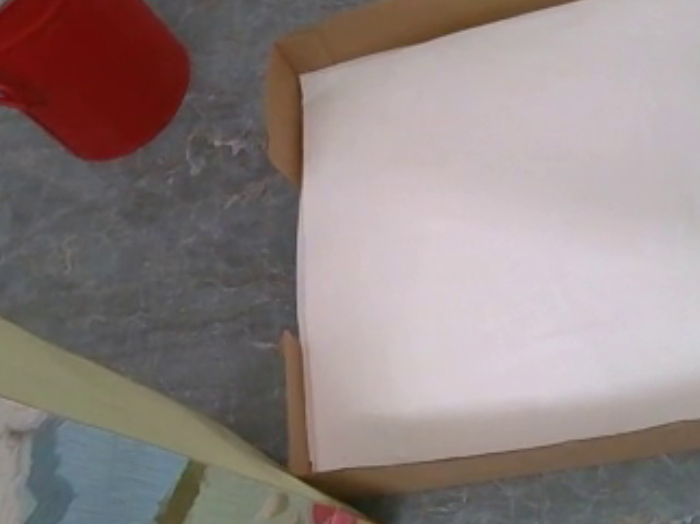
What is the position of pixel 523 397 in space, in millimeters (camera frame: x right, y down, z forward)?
(66, 52, 317)

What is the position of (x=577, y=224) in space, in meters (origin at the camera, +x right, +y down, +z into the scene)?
(0.091, -0.015, 0.339)

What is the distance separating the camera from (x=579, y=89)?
0.364 m

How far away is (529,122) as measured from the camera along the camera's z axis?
366mm

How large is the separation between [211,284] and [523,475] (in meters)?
0.183

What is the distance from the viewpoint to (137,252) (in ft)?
1.481

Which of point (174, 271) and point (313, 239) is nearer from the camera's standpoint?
point (313, 239)

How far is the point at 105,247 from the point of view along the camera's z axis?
0.460m

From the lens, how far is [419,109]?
388 mm

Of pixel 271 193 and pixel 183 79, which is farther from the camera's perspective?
pixel 183 79

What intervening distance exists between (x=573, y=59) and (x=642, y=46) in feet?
0.095

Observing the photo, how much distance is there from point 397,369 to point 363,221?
7.1 centimetres

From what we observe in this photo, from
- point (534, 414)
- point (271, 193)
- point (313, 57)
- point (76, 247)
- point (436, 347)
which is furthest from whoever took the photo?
point (76, 247)

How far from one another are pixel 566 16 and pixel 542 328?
14.8cm

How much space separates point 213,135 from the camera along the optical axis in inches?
18.40

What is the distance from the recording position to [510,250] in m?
0.344

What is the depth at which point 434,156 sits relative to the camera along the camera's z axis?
375 millimetres

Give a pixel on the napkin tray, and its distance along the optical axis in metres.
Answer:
[584,449], 0.289 metres
